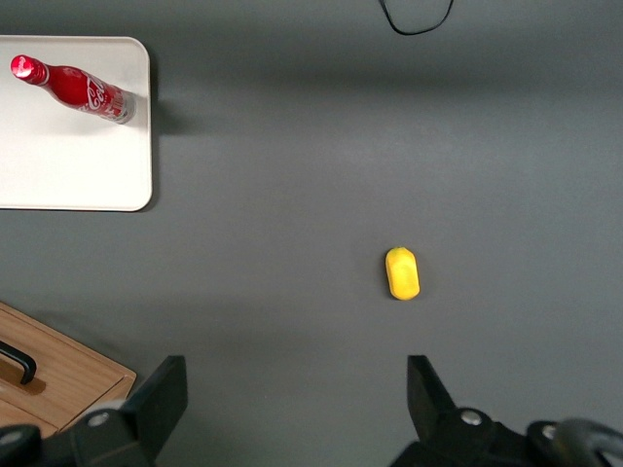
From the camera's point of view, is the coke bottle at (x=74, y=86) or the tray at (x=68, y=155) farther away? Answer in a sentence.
Of the two, the tray at (x=68, y=155) and the coke bottle at (x=74, y=86), the farther is the tray.
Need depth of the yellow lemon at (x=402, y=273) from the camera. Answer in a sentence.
The yellow lemon at (x=402, y=273) sits 21.8 inches from the camera.
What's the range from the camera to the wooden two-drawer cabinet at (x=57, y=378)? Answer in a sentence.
The range from the camera to the wooden two-drawer cabinet at (x=57, y=378) is 21.1 inches.
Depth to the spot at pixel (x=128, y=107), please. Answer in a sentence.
The range from the camera to the spot at pixel (x=128, y=107) is 22.6 inches.
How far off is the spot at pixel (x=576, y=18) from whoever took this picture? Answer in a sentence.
The z-distance from the camera to the spot at pixel (x=576, y=18) is 21.9 inches.
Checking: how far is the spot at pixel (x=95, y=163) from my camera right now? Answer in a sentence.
The distance between the lens and the spot at pixel (x=95, y=163) is 23.6 inches.
